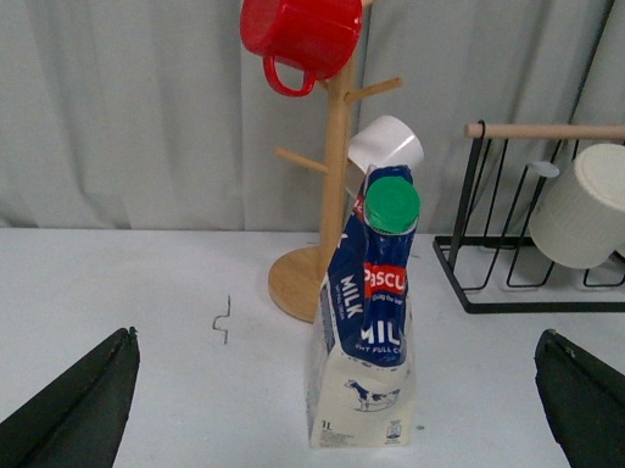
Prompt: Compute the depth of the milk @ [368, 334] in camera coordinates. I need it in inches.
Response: The depth of the milk @ [368, 334] is 11.0 inches.

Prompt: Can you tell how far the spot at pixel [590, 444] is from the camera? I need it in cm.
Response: The camera is separated from the spot at pixel [590, 444] by 8.8 centimetres.

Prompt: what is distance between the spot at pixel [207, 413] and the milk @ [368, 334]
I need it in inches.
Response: The real-world distance between the spot at pixel [207, 413] and the milk @ [368, 334] is approximately 7.0 inches.

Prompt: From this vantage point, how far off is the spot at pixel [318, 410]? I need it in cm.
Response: The estimated depth of the spot at pixel [318, 410] from the camera is 33.9 centimetres.

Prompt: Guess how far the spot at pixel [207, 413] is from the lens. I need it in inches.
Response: The camera sees the spot at pixel [207, 413] at a depth of 15.1 inches.

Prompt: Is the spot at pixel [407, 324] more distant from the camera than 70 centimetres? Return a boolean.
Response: false

